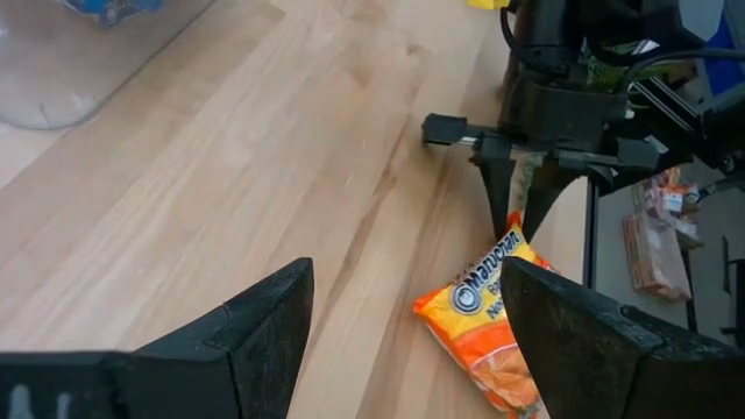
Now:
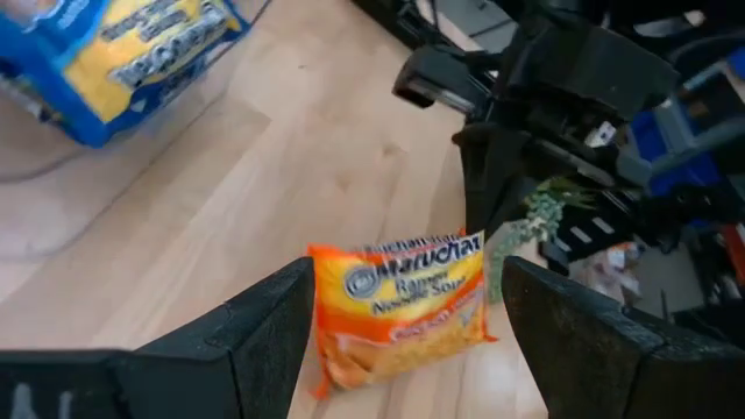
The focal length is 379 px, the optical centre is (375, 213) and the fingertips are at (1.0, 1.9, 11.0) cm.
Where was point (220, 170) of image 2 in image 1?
[233, 58]
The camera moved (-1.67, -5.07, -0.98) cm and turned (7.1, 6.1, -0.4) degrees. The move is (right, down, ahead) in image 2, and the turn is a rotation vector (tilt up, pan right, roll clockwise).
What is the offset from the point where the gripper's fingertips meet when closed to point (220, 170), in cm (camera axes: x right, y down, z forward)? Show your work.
In image 1: (233, 58)
Lens distortion: small
With the camera's turn undone = (233, 58) rotated by (-7.1, -6.1, 0.4) degrees = (193, 104)
Disparity in y = 104 - 170 = -66 px
Pixels from centre = 104 - 213 = -109 px
Depth = (focal length * move down - pixels from centre * move ahead) / disparity = (379 * (-5.07) - (-109) * (-0.98)) / (-66) = (-1921.53 - 106.82) / (-66) = -2028.35 / (-66) = 30.7 cm
Right of the camera = (x - centre x) * depth / focal length = (220 - 375) * 30.7 / 379 = -12.6 cm
Down from the camera = (y - centre y) * depth / focal length = (170 - 213) * 30.7 / 379 = -3.5 cm
Offset = (right, down, depth) - fingertips = (-12.6, -3.5, 30.7) - (1.0, 1.9, 11.0) = (-13.6, -5.4, 19.7) cm
Between the fingers? no
